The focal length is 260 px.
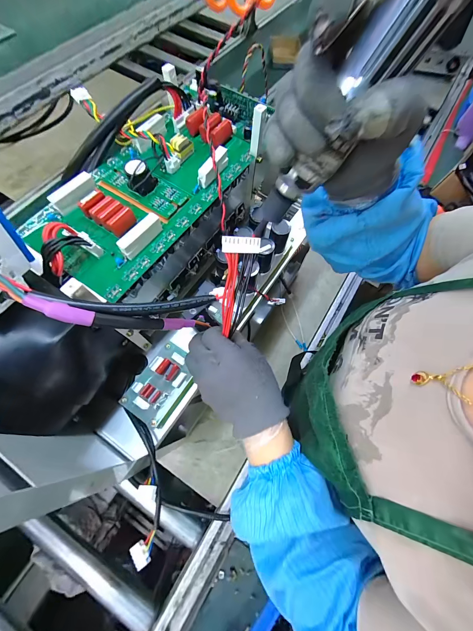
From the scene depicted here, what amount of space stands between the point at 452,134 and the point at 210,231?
1083mm

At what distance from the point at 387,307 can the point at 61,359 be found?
31.6 centimetres

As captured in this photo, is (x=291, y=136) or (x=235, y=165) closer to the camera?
(x=291, y=136)

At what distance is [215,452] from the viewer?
1.933ft

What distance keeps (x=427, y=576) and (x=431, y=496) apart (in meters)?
0.044

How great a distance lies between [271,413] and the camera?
272 mm

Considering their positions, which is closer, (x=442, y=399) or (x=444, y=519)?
(x=444, y=519)

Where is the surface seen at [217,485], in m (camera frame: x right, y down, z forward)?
(-0.038, 0.355, 0.562)

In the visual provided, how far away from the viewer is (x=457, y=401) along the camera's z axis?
0.168 metres

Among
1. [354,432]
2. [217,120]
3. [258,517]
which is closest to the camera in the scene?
[354,432]

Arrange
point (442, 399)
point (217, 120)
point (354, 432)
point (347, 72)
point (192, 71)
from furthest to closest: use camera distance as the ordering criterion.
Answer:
point (192, 71) → point (217, 120) → point (354, 432) → point (442, 399) → point (347, 72)

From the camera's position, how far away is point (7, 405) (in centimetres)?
22.7

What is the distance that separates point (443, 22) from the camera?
0.393ft

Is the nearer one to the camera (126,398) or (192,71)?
(126,398)

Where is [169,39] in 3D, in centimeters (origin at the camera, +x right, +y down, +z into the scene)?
(-29.3, -120.8, 111.4)

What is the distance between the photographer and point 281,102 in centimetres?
16.2

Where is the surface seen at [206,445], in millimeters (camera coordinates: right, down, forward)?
(-66, 286, 593)

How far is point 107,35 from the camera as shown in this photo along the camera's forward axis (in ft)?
1.575

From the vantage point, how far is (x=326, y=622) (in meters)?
0.210

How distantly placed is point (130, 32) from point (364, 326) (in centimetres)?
71.3

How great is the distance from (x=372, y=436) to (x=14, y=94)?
0.685 meters

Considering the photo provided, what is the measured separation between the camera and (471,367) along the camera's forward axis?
0.169 metres

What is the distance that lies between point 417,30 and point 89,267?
28.7 cm
